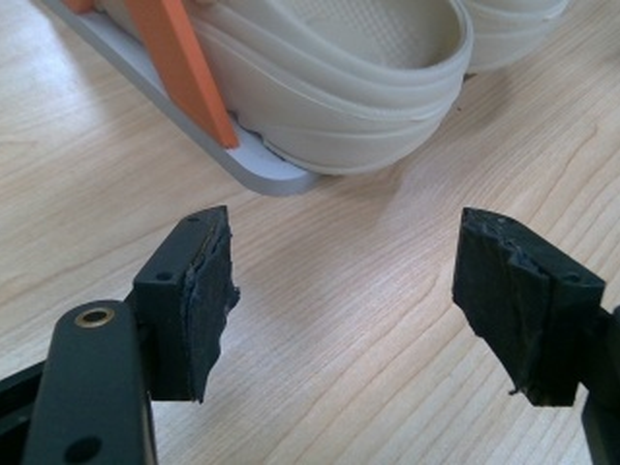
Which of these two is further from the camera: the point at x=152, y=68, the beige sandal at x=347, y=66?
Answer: the point at x=152, y=68
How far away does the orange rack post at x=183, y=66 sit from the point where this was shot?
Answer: 159 mm
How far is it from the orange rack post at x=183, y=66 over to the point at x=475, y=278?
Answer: 130 mm
